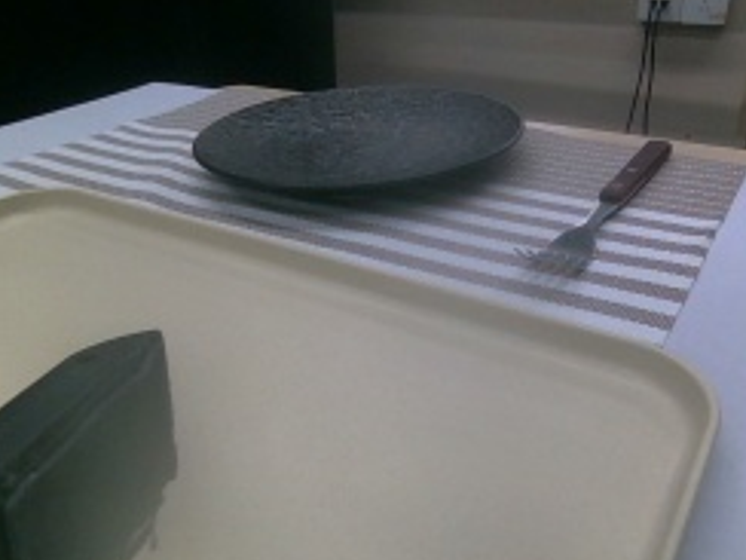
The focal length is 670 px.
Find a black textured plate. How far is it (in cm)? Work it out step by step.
Position in the image: (350, 139)
Edges: (194, 153), (520, 126)
Size in the image = √((520 − 194)² + (153 − 126)²) = 327 px
Physical size ≈ 20.0 cm
Depth = focal length × physical size / size in the image = 670 × 20.0 / 327 = 41.0 cm
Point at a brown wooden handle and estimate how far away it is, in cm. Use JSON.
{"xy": [646, 163], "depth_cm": 38.8}
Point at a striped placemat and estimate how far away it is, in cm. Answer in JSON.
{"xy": [444, 231], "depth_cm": 33.8}
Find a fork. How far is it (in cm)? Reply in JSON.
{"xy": [564, 258], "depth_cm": 30.7}
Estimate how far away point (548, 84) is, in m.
1.53
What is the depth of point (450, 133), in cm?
44.0
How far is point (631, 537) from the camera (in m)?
0.17
